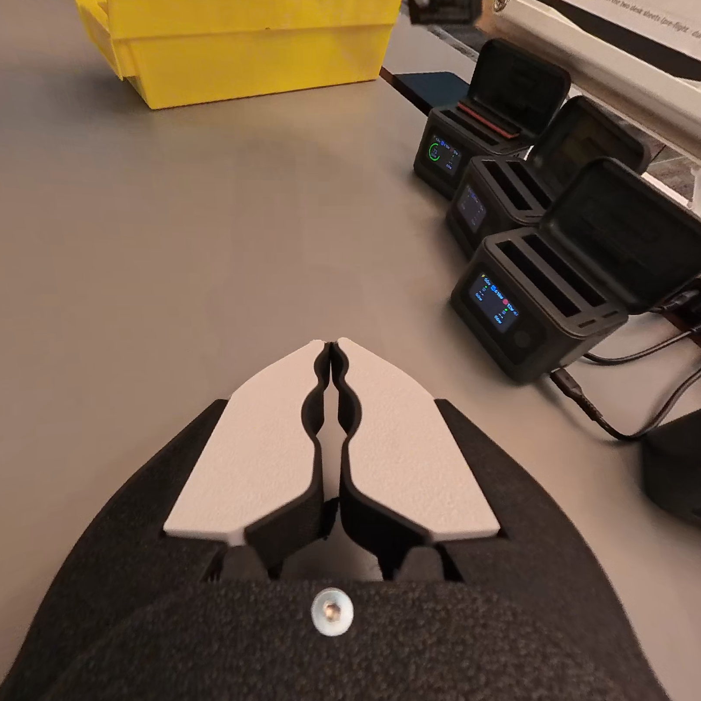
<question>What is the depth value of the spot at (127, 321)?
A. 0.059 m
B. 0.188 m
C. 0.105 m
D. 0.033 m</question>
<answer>B</answer>
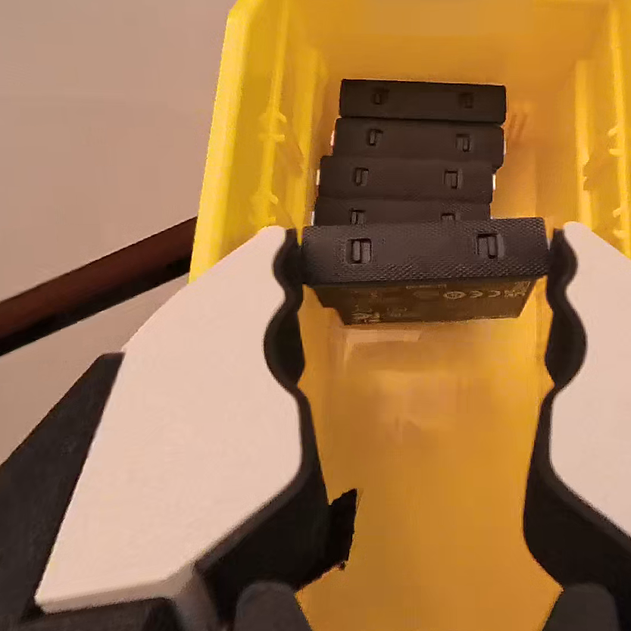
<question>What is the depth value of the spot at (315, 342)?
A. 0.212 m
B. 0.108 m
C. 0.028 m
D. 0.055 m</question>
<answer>A</answer>
